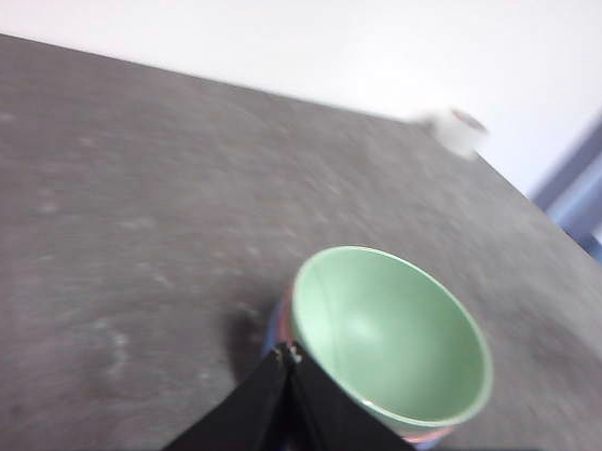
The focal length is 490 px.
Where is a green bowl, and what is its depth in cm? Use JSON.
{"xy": [393, 337], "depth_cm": 41.6}
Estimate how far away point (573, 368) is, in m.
0.622
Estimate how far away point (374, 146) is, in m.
0.903
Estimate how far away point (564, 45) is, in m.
1.103
